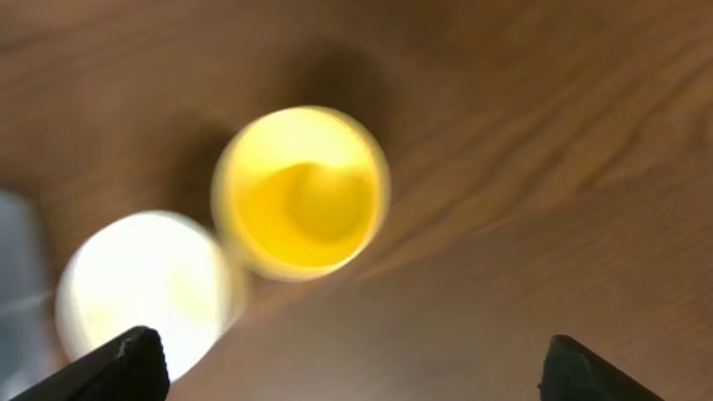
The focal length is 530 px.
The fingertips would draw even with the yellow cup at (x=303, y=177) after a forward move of 0.215 m.
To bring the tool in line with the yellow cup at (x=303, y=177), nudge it left.
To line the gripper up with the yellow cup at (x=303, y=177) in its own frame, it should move 0.027 m to the left and 0.055 m down.
